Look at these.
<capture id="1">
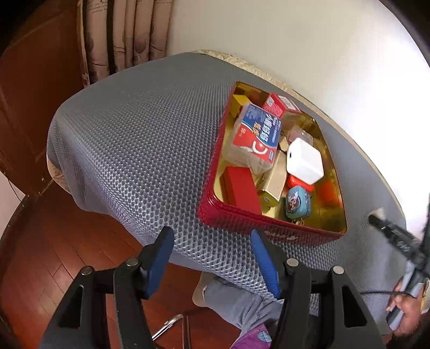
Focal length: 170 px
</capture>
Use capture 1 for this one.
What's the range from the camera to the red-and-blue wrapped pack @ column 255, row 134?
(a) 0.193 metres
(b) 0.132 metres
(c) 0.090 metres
(a)
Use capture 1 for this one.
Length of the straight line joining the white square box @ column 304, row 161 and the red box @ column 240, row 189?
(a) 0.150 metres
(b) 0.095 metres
(b)
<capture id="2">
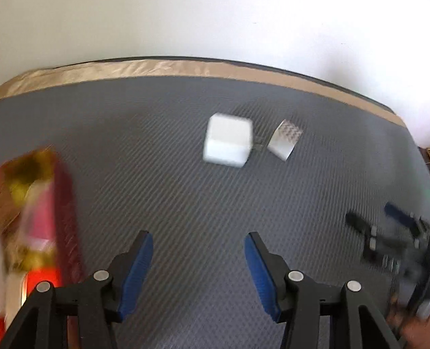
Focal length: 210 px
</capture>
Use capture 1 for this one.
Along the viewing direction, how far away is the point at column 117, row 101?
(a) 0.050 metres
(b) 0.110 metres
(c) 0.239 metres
(c)
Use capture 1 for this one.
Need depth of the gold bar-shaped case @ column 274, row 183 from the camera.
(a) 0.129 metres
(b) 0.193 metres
(b)
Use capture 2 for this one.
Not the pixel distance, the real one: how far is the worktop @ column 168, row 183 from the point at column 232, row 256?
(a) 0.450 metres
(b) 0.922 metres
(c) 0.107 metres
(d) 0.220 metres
(c)
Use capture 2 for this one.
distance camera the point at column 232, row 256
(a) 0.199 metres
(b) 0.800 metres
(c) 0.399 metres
(a)
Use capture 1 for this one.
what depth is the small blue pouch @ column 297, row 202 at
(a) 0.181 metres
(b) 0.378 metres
(a)
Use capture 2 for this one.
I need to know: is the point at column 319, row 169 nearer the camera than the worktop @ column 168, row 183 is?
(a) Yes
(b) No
(b)
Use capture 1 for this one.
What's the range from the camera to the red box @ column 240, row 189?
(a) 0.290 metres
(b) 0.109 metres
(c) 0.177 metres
(c)
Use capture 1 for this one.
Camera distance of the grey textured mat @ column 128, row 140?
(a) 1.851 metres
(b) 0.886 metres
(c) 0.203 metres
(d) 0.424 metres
(c)
